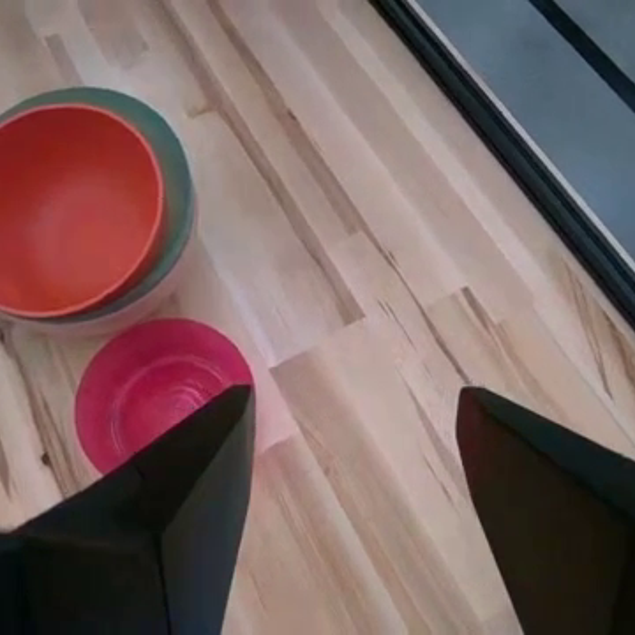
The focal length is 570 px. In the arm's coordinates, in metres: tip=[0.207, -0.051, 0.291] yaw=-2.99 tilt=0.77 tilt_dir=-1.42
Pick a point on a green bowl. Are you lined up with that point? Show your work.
Green bowl: pixel (101, 97)
Spot straight below the gripper: (320, 523)
Error right in the picture ≈ -0.155 m
Error up in the picture ≈ 0.277 m
Picture right, in the arm's axes = (cos(yaw), sin(yaw)) = (cos(-2.99), sin(-2.99)) = (-0.989, -0.151)
Picture up, in the arm's axes = (-sin(yaw), cos(yaw)) = (0.151, -0.989)
Move = error right × picture right + error up × picture up = -0.155 × (-0.989, -0.151) + 0.277 × (0.151, -0.989) = (0.195, -0.251) m
Goal = tip + move = (0.207, -0.051) + (0.195, -0.251) = (0.402, -0.302) m
Length of the move = √(0.195² + (-0.251)²) = 0.318 m
Lined up (within 0.02 m)? 0.318 ≥ 0.02, so no
